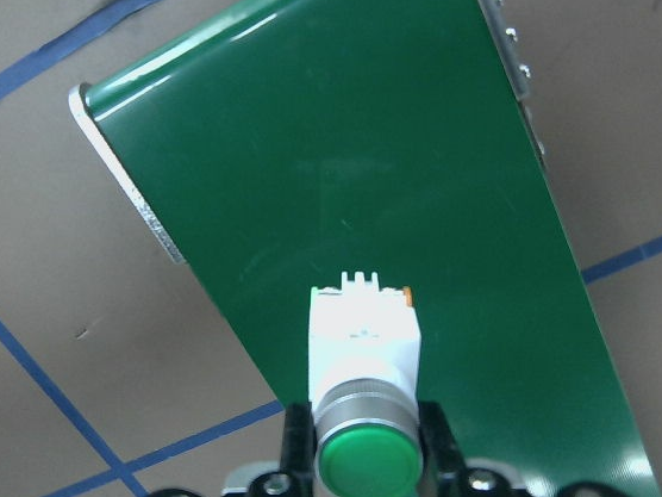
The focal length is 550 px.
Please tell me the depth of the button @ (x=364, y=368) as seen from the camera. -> Maybe 145 millimetres.
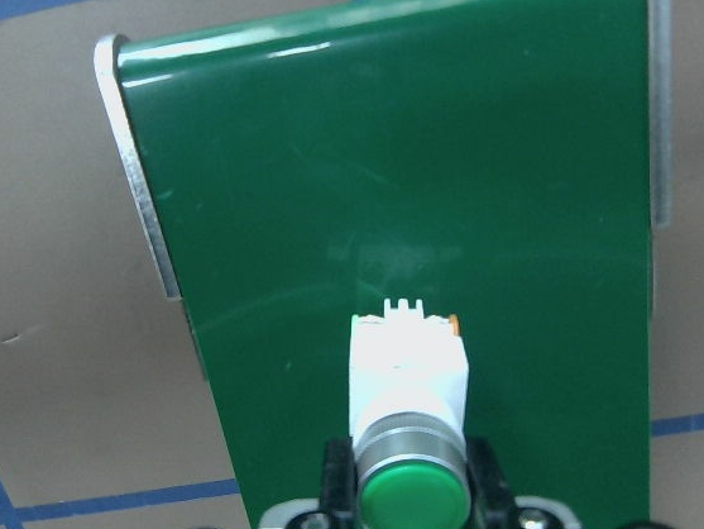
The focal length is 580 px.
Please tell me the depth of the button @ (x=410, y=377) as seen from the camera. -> Maybe 151 millimetres.
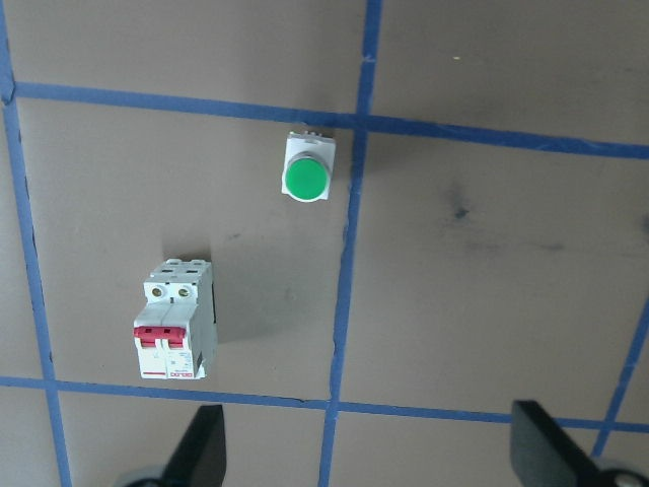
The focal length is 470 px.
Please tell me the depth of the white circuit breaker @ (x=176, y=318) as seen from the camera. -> Maybe 295 millimetres.
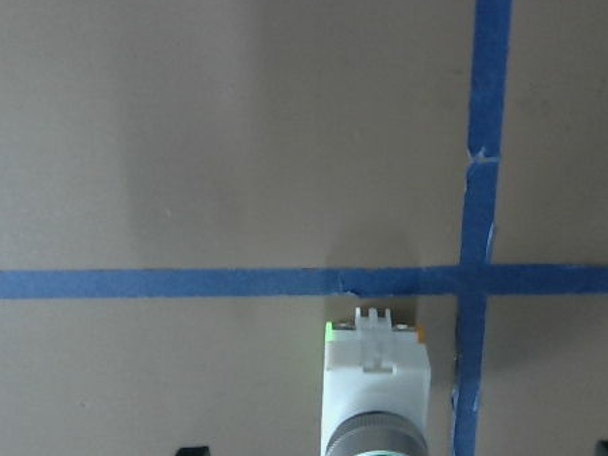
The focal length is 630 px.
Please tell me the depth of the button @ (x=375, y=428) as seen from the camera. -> Maybe 158 millimetres.
